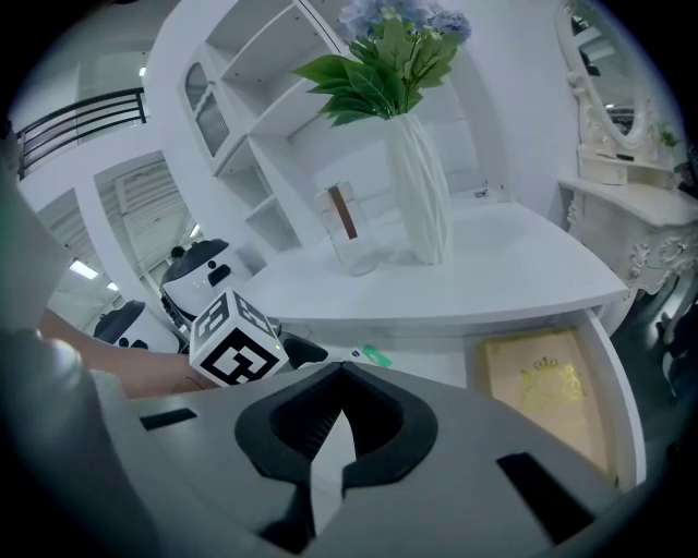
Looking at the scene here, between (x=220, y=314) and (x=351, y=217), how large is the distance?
0.673 ft

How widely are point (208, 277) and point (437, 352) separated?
1.164 metres

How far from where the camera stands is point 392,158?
0.178m

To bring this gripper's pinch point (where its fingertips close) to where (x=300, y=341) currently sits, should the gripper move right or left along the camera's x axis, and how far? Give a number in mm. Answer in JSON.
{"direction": "left", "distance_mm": 67}

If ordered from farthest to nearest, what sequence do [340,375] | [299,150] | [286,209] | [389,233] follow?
[299,150] > [286,209] > [389,233] > [340,375]

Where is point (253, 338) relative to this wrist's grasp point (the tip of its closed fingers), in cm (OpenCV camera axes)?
(-7.1, -0.3, 1.8)

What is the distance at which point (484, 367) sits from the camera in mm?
162

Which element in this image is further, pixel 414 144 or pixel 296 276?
pixel 296 276

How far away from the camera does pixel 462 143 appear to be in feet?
1.385

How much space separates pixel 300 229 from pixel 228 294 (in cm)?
53.2

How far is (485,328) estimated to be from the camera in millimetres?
213

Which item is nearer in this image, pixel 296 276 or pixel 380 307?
pixel 380 307

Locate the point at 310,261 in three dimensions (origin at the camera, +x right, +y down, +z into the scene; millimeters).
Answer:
(-116, -59, 521)

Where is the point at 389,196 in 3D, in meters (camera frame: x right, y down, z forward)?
(0.185, -0.352, 0.645)

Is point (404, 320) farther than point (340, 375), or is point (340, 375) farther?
point (404, 320)

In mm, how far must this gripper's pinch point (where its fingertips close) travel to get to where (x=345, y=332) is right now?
275

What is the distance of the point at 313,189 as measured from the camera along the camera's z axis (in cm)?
72.2

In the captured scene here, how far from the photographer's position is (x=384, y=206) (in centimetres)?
67.7

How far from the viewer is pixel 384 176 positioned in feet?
1.988

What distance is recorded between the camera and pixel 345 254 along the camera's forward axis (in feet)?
0.915

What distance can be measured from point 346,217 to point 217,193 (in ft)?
4.301

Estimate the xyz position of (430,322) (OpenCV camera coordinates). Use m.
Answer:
(0.094, 0.048, 0.170)

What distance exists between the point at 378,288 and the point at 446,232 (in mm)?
128

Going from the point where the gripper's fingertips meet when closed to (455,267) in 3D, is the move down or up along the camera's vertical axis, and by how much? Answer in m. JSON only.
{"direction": "up", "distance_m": 0.070}

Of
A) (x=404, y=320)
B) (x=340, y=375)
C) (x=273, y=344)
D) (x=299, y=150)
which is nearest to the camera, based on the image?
(x=340, y=375)

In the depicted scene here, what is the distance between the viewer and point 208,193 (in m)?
0.985

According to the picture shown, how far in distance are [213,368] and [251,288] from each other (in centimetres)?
53.1
